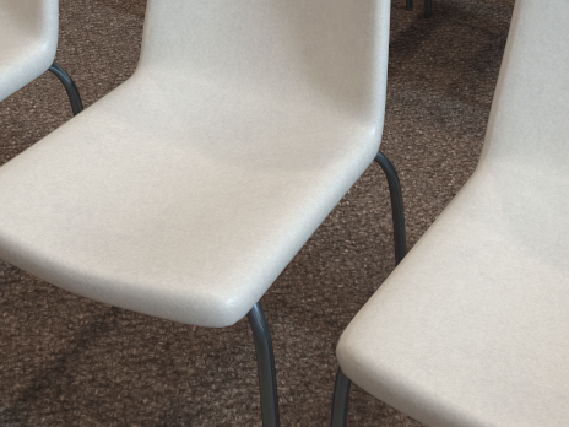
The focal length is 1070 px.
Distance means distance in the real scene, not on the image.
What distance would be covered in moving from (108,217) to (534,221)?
0.56 m

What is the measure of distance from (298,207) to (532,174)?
12.8 inches

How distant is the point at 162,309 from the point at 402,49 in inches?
63.0

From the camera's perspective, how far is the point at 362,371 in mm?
1225

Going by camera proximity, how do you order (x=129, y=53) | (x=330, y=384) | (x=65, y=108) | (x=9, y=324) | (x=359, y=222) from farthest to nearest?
(x=129, y=53) → (x=65, y=108) → (x=359, y=222) → (x=9, y=324) → (x=330, y=384)

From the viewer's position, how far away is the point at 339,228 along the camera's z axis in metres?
2.18

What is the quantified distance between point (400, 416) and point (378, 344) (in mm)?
594

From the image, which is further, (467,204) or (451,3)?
(451,3)

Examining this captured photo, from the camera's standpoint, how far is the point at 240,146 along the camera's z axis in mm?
1600

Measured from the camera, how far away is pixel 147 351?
194 cm

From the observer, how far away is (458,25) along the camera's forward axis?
289 centimetres

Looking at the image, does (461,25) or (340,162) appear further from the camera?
(461,25)

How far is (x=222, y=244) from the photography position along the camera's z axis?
139cm

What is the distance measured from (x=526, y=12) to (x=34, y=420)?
3.30 ft

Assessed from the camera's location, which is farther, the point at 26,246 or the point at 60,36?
the point at 60,36

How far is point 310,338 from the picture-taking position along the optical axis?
1942 millimetres

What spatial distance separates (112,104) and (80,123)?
0.21 ft

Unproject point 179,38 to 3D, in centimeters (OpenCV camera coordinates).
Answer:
(-17, -28, 172)

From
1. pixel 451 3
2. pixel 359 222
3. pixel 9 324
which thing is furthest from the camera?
pixel 451 3

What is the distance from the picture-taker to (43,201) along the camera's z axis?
1.49 meters

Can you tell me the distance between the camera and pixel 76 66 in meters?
2.76

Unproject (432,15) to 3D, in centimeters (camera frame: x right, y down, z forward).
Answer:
(41, -54, 294)

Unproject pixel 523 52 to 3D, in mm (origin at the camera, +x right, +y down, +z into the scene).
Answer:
(322, -212, 1428)
